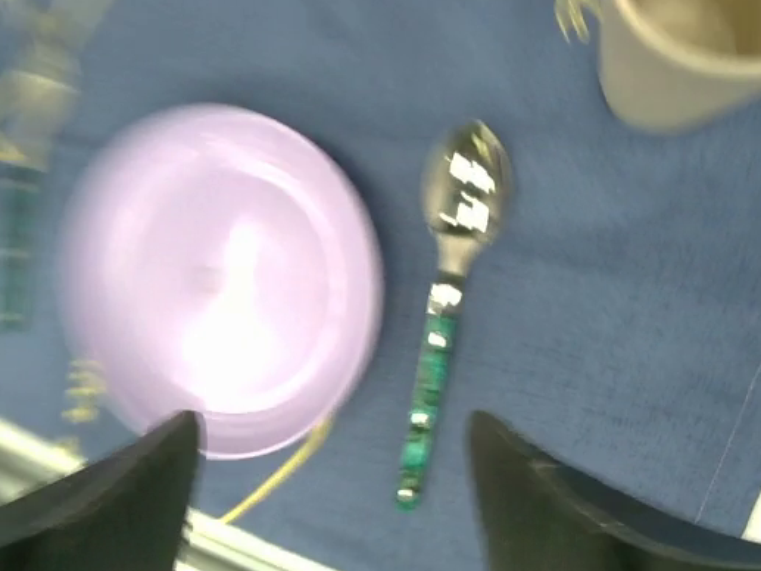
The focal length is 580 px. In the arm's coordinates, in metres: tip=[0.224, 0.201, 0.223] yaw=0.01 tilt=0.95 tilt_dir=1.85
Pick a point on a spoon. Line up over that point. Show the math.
Spoon: pixel (467, 178)
Going straight down, the gripper lands at: (454, 387)
Gap right in the image ≈ 0.010 m
Gap up in the image ≈ 0.116 m
Image right, in the arm's axes = (cos(yaw), sin(yaw)) = (cos(0.01), sin(0.01)) = (1.000, 0.010)
Image up, in the arm's axes = (-sin(yaw), cos(yaw)) = (-0.010, 1.000)
Move = gap right × image right + gap up × image up = 0.010 × (1.000, 0.010) + 0.116 × (-0.010, 1.000) = (0.009, 0.116) m
New position = tip + move = (0.224, 0.201) + (0.009, 0.116) = (0.233, 0.317) m
Distance to move = √(0.009² + 0.116²) = 0.116 m
Lined up before the move (within 0.02 m)? 0.116 ≥ 0.02, so no
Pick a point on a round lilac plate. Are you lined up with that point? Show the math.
Round lilac plate: pixel (221, 289)
Going straight down, the gripper lands at: (454, 387)
Gap right in the image ≈ -0.151 m
Gap up in the image ≈ 0.062 m
Image right, in the arm's axes = (cos(yaw), sin(yaw)) = (cos(0.01), sin(0.01)) = (1.000, 0.010)
Image up, in the arm's axes = (-sin(yaw), cos(yaw)) = (-0.010, 1.000)
Move = gap right × image right + gap up × image up = -0.151 × (1.000, 0.010) + 0.062 × (-0.010, 1.000) = (-0.152, 0.060) m
New position = tip + move = (0.224, 0.201) + (-0.152, 0.060) = (0.072, 0.261) m
Distance to move = √((-0.152)² + 0.060²) = 0.163 m
Lined up (within 0.02 m)? 0.163 ≥ 0.02, so no
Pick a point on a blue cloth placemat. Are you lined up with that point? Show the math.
Blue cloth placemat: pixel (639, 323)
Going straight down, the gripper lands at: (454, 387)
Gap right in the image ≈ 0.098 m
Gap up in the image ≈ 0.037 m
Image right, in the arm's axes = (cos(yaw), sin(yaw)) = (cos(0.01), sin(0.01)) = (1.000, 0.010)
Image up, in the arm's axes = (-sin(yaw), cos(yaw)) = (-0.010, 1.000)
Move = gap right × image right + gap up × image up = 0.098 × (1.000, 0.010) + 0.037 × (-0.010, 1.000) = (0.098, 0.038) m
New position = tip + move = (0.224, 0.201) + (0.098, 0.038) = (0.322, 0.239) m
Distance to move = √(0.098² + 0.038²) = 0.105 m
Lined up (within 0.02 m)? 0.105 ≥ 0.02, so no
